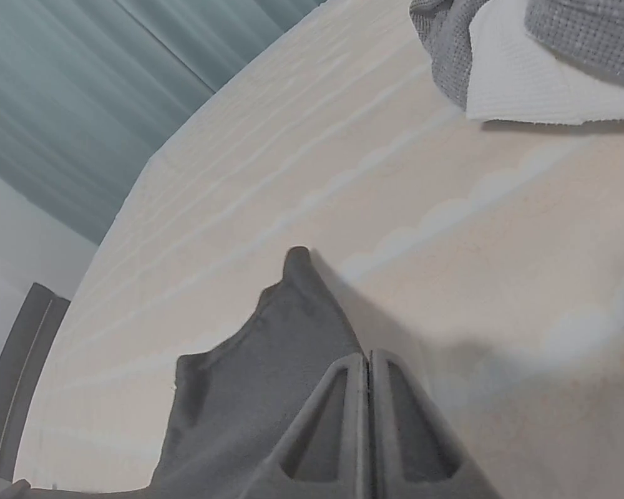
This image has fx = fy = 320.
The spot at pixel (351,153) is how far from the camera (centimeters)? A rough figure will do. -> Roughly 24 cm.
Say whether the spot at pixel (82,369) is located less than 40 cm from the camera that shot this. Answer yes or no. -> No
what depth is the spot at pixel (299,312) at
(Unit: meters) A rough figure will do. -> Roughly 0.18 m from the viewpoint.
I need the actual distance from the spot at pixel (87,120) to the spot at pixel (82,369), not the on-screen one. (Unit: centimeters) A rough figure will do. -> Best guess: 160 cm.
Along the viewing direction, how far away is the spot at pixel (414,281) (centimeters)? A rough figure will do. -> I'd estimate 15 cm.
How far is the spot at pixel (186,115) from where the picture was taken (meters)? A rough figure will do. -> Approximately 1.47 m.
